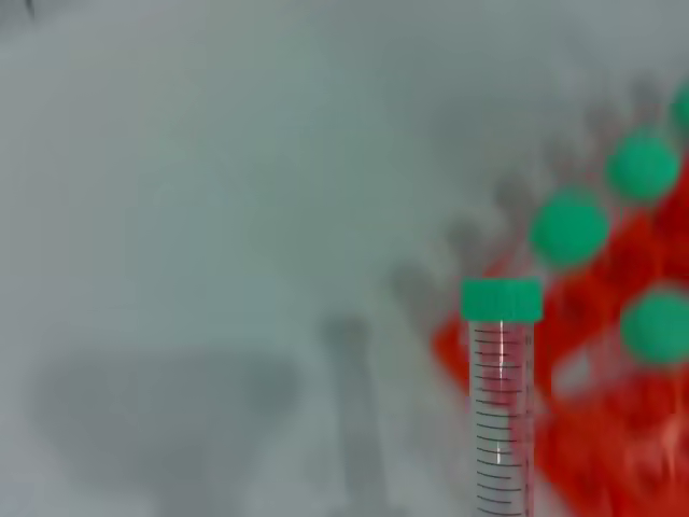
So how far away from us is pixel (x=216, y=501) in this picture (cm)? No need to be exact. Tell me briefly.

The estimated depth of pixel (x=216, y=501) from the camera is 26 centimeters.

Could you tell me how far apart pixel (x=216, y=501) and pixel (x=353, y=469) really are (cm)? No need to be exact. Tell me briefly.

The real-world distance between pixel (x=216, y=501) and pixel (x=353, y=469) is approximately 6 centimeters.

Tell which is farther away: pixel (x=284, y=167) or pixel (x=353, y=469). Tell me briefly.

Depth comparison of pixel (x=284, y=167) and pixel (x=353, y=469): the farther is pixel (x=284, y=167).

i need the depth for pixel (x=567, y=97)
Answer in cm. No need to be exact. Tell me briefly.

The estimated depth of pixel (x=567, y=97) from the camera is 36 centimeters.

I'm trying to figure out if pixel (x=563, y=326) or pixel (x=335, y=203) is closer to the camera. Which? Tell me briefly.

Between pixel (x=563, y=326) and pixel (x=335, y=203), the lens is nearest to pixel (x=563, y=326).

So how far is pixel (x=335, y=203) from pixel (x=563, y=326) (cm)? No need to be exact. Tell me briefly.

In the real scene, pixel (x=335, y=203) and pixel (x=563, y=326) are separated by 12 centimeters, point to point.

